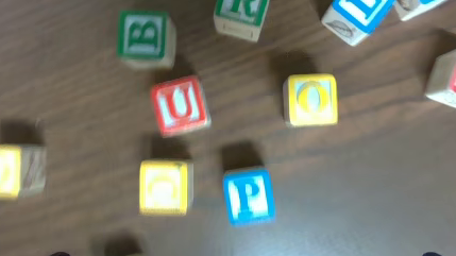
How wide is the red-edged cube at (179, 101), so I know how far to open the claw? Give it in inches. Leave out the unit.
1.2
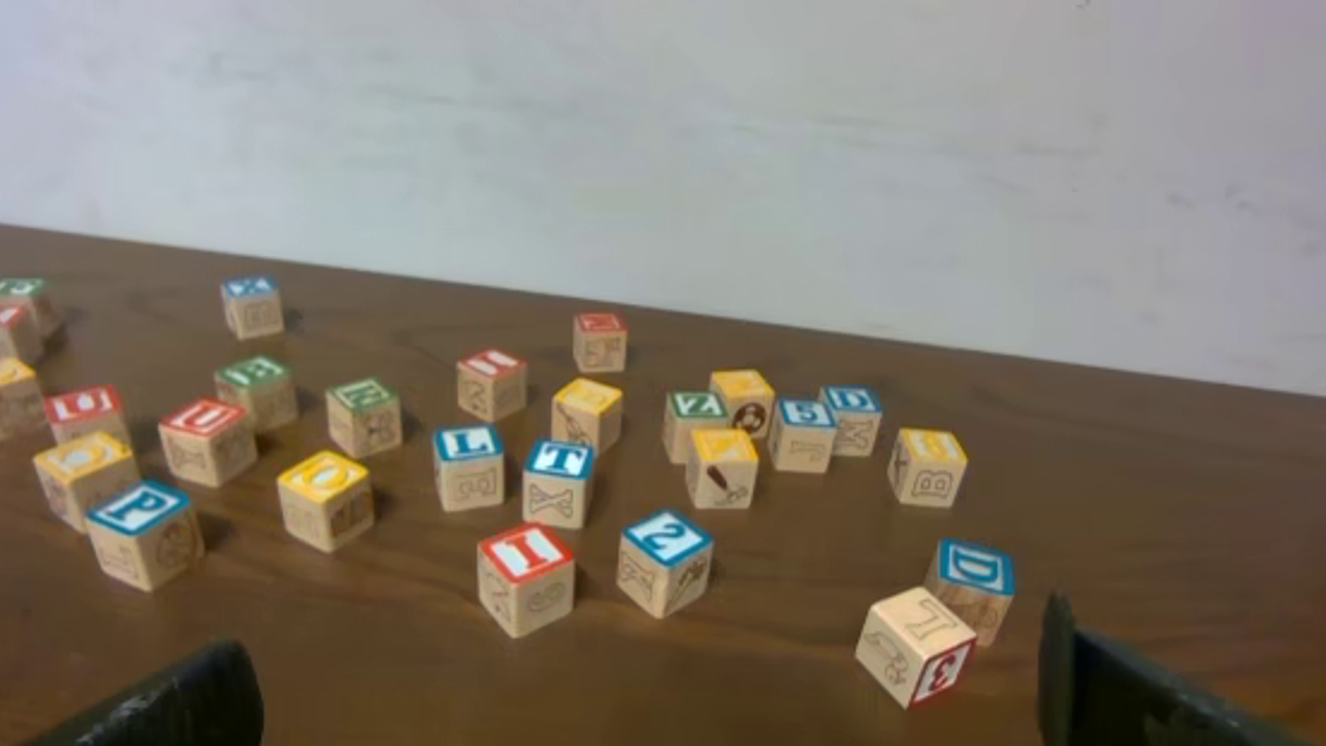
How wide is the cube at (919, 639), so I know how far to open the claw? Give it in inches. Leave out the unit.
1.7
